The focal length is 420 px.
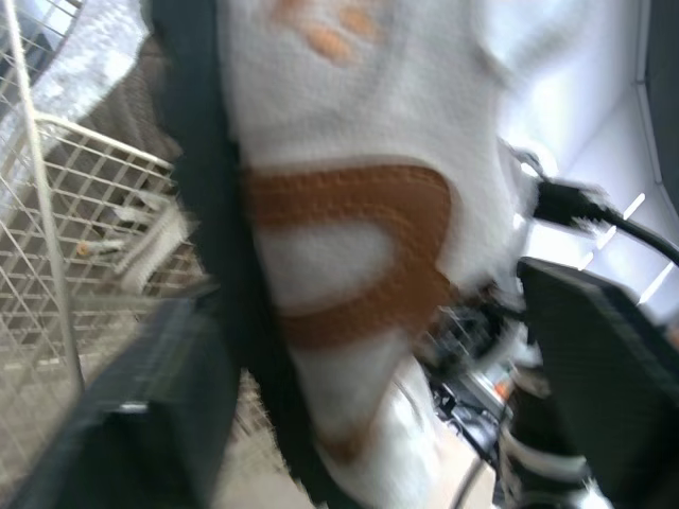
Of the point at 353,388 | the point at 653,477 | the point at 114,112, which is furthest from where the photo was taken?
the point at 114,112

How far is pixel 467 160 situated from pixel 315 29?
0.034 m

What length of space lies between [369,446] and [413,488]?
0.71 inches

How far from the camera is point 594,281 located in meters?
0.076

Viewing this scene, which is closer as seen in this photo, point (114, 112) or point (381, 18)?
point (381, 18)

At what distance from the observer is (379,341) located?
8.3 cm

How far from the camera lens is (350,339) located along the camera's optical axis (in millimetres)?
83

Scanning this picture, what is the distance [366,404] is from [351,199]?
0.146 feet

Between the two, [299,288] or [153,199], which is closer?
[299,288]

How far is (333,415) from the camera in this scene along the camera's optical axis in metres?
0.090

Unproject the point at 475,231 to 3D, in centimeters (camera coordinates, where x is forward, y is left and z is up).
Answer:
(8.1, -2.6, 0.4)

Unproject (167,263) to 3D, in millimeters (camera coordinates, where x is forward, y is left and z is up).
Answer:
(263, 111, -7)

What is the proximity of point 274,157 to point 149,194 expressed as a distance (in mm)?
187

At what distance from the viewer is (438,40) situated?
6.9 centimetres

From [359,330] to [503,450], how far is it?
0.276 m

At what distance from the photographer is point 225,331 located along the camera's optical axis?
3.35 inches

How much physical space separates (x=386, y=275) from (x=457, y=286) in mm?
15

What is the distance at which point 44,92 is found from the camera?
21.5 centimetres

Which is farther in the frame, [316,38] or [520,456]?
[520,456]

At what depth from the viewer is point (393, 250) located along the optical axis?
0.078m

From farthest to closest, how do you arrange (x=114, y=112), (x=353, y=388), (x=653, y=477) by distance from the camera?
1. (x=114, y=112)
2. (x=353, y=388)
3. (x=653, y=477)

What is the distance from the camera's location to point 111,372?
0.201 ft

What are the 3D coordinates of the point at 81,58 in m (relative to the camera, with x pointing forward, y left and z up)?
(0.212, 0.134, 0.100)
